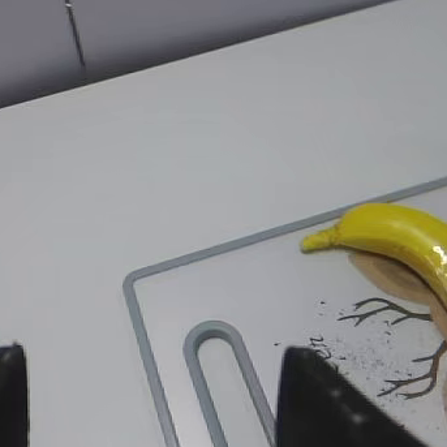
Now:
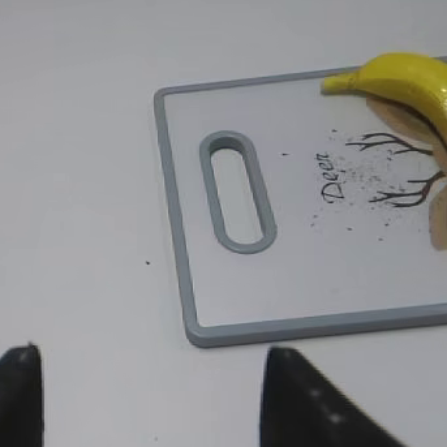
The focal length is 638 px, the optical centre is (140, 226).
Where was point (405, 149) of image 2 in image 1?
[402, 316]
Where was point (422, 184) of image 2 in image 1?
[429, 362]
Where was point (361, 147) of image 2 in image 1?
[355, 322]
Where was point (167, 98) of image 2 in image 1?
[137, 284]
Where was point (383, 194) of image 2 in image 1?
[391, 383]
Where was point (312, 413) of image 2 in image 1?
on the gripper
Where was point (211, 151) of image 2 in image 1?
[197, 346]
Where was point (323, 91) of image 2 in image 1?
[303, 250]
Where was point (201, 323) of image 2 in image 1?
out of view
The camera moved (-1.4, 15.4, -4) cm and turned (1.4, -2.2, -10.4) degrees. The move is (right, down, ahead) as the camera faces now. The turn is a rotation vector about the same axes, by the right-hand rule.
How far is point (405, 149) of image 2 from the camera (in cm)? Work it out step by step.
Match in image 1: (402, 316)
Lens distortion: small
With the camera's turn undone = (402, 316) rotated by (-1.4, 2.2, 10.4) degrees = (410, 383)
Disparity in y = 383 − 149 = 234 px
Pixels from centre = 383 − 226 = 157 px
Depth = (focal length × move down − pixels from centre × move ahead) ÷ disparity = (638 × 15.4 − 157 × (-4)) ÷ 234 = (9825.2 − (-628)) ÷ 234 = 10453.2 ÷ 234 = 44.7 cm
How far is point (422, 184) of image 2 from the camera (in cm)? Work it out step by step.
Match in image 1: (429, 362)
Lens distortion: small
With the camera's turn undone = (429, 362) rotated by (-1.4, 2.2, 10.4) degrees = (429, 434)
Disparity in y = 434 − 184 = 250 px
Pixels from centre = 434 − 226 = 208 px
Depth = (focal length × move down − pixels from centre × move ahead) ÷ disparity = (638 × 15.4 − 208 × (-4)) ÷ 250 = (9825.2 − (-832)) ÷ 250 = 10657.2 ÷ 250 = 42.6 cm
